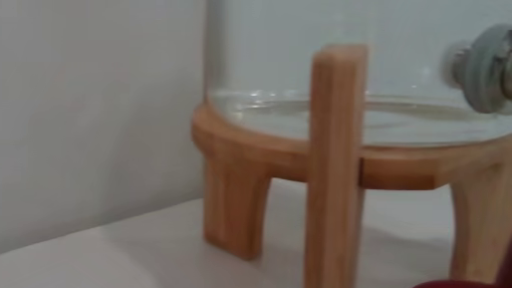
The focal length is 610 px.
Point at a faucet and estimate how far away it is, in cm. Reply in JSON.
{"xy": [484, 69], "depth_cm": 22.3}
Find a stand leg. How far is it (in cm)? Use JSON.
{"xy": [333, 223], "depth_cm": 21.1}
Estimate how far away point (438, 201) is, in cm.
47.0
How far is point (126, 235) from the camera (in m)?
0.413
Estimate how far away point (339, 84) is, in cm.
19.5
